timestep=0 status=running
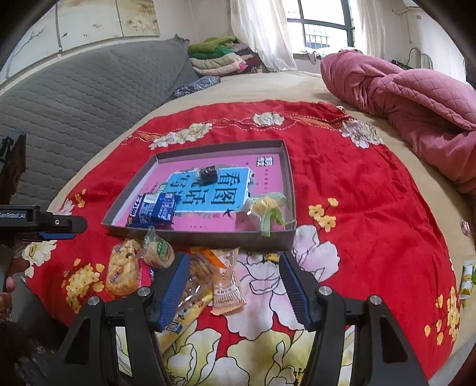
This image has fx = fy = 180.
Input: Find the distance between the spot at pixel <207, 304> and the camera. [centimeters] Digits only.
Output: 17.3
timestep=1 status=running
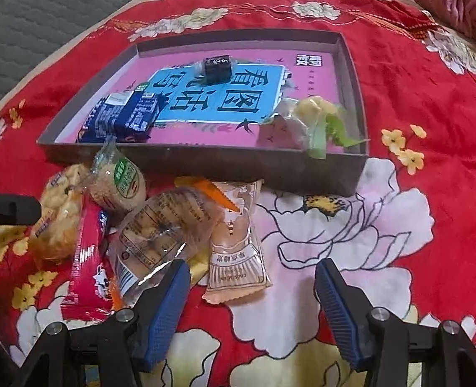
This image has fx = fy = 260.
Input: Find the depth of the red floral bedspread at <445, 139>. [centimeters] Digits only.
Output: 17.9
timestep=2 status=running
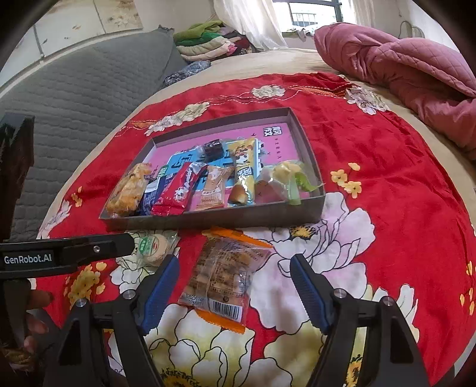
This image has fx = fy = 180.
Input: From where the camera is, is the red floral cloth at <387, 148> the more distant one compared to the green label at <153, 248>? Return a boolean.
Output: True
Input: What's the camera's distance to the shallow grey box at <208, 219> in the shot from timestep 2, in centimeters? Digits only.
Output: 18.4
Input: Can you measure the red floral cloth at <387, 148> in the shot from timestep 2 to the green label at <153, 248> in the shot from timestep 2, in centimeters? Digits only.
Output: 36.2
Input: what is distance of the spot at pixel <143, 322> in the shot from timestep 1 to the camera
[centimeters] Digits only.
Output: 7.4
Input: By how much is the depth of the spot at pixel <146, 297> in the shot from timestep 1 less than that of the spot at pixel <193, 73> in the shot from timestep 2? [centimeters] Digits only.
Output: 92.7
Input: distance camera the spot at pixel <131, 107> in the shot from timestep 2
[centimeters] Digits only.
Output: 79.3
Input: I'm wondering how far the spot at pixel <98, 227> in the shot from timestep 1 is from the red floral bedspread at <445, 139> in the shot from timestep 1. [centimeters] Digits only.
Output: 29.5
